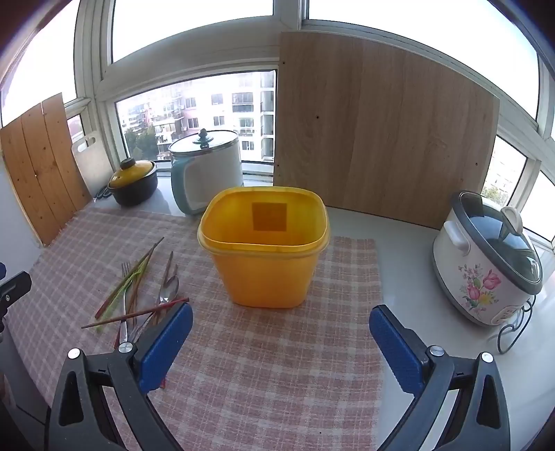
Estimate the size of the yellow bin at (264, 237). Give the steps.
True size ≈ 12.3 cm
Edge pixels: (203, 247), (325, 247)
Size in pixels = 325 - 203 = 122 px
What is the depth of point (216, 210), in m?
0.259
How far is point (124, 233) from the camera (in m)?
0.448
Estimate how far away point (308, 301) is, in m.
0.331
